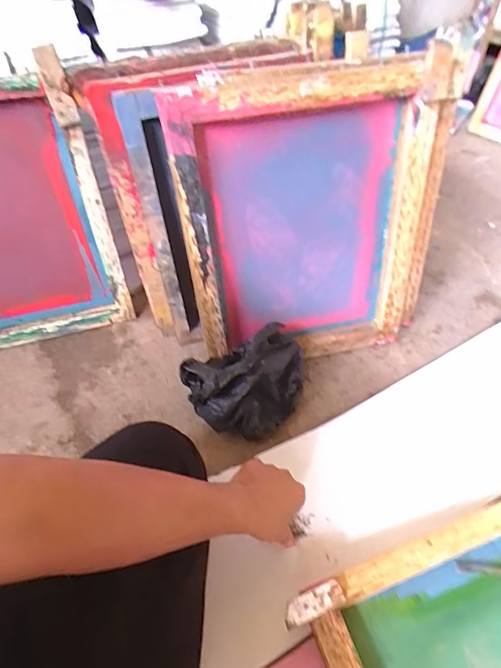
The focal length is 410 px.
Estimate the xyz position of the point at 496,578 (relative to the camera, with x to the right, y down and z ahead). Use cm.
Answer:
(31.7, 31.6, 53.3)

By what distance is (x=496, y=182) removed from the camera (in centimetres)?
113.4

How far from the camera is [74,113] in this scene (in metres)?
0.647

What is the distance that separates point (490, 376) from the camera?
74.2 cm

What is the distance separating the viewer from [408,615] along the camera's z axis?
0.513 metres

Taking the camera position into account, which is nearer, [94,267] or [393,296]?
[393,296]

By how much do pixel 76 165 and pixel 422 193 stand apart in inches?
22.37

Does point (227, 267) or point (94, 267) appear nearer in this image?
point (227, 267)

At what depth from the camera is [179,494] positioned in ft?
1.391

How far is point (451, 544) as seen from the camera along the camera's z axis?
21.08 inches

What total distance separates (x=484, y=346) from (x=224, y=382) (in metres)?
0.499

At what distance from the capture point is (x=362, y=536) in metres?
0.583

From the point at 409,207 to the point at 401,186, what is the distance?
37 millimetres

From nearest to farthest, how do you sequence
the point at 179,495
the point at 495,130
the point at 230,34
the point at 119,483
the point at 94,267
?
the point at 119,483 < the point at 179,495 < the point at 230,34 < the point at 94,267 < the point at 495,130

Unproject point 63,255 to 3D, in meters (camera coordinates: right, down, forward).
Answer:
(-0.391, -0.163, 0.863)

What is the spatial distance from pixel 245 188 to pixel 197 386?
0.310m

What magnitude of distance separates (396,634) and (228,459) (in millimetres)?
324

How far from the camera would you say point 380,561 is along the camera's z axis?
52.2 centimetres

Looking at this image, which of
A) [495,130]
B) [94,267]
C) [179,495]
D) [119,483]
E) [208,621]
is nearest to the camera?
[119,483]

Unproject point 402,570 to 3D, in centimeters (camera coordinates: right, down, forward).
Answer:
(19.2, 29.7, 52.0)

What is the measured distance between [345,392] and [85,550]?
1.667 feet

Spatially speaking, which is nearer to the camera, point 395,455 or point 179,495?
point 179,495

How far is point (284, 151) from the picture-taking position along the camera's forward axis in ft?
1.815
